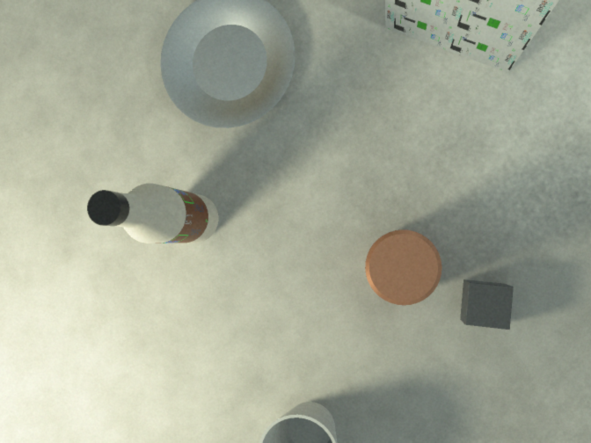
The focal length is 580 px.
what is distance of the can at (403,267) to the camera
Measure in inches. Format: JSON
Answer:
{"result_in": 22.2}
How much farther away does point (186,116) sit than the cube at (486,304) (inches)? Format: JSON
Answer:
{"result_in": 4.3}
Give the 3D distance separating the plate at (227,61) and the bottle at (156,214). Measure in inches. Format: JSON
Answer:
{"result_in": 10.0}
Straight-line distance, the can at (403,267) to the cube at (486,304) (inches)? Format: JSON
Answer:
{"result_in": 4.6}
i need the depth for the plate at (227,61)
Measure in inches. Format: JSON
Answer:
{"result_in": 27.9}
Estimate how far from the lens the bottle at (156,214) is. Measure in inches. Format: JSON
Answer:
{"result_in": 21.4}
